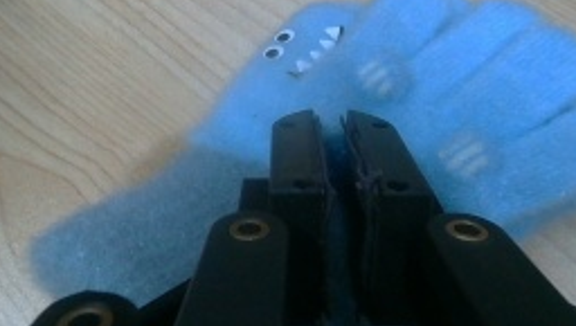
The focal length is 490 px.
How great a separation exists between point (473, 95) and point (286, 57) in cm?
4.3

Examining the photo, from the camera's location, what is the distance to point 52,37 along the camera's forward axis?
14.8cm

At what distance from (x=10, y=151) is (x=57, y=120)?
0.049 ft

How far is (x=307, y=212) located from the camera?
7.7cm

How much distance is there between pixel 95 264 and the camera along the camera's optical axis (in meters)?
0.118

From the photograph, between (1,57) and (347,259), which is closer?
(347,259)

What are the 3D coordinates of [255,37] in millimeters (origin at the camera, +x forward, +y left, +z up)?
(146, 10, 38)

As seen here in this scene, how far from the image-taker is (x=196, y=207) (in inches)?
4.13

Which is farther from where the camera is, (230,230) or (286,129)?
(286,129)

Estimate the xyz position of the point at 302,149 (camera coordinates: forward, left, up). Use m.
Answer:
(0.087, -0.003, 0.002)

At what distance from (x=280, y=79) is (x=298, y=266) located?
4.9 cm

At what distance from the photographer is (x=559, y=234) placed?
11.2 cm

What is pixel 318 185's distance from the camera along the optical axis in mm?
78

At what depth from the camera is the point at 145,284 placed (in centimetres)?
9.9

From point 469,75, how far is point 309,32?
0.038 meters

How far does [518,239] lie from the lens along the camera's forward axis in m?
0.101

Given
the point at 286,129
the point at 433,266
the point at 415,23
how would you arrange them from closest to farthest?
the point at 433,266, the point at 286,129, the point at 415,23
